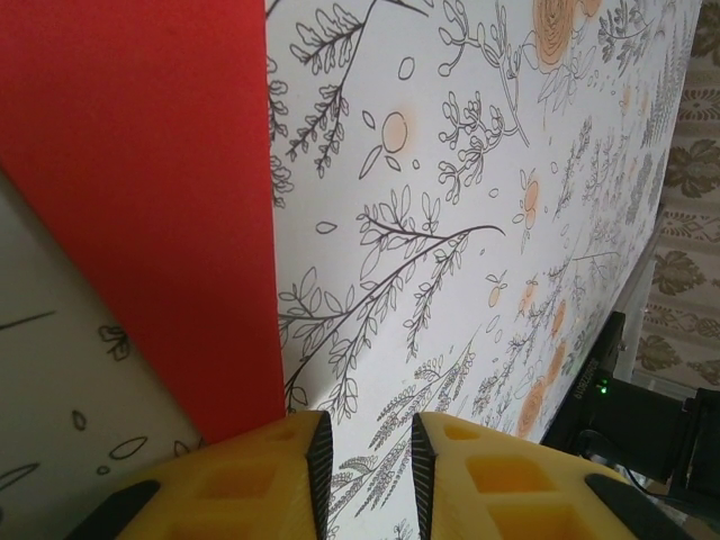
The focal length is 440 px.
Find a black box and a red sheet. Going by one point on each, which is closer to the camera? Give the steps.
Black box: pixel (630, 422), depth ≈ 31.7 cm
Red sheet: pixel (136, 169), depth ≈ 5.7 cm
Comparison: 5.7 < 31.7
Closer to the camera: red sheet
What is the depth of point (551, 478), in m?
0.065
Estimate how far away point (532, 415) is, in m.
0.258
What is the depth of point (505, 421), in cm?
21.7
